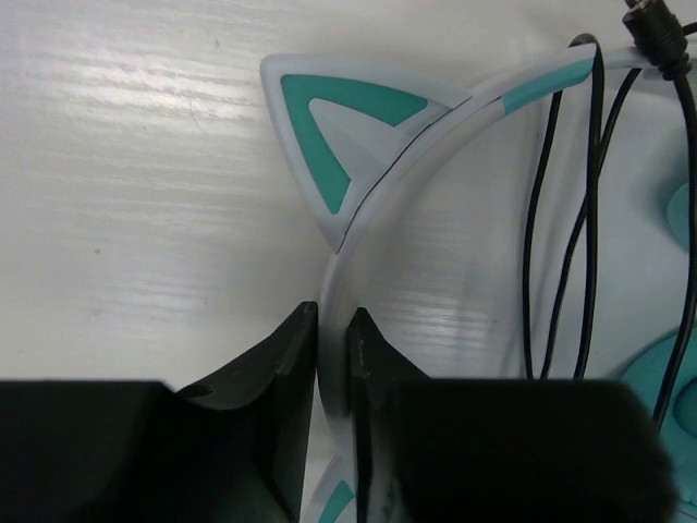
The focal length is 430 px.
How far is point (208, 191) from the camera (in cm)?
14.0
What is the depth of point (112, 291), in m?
0.147
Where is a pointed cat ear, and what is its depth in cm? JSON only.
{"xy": [346, 117], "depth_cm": 10.8}
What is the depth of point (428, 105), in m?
0.106
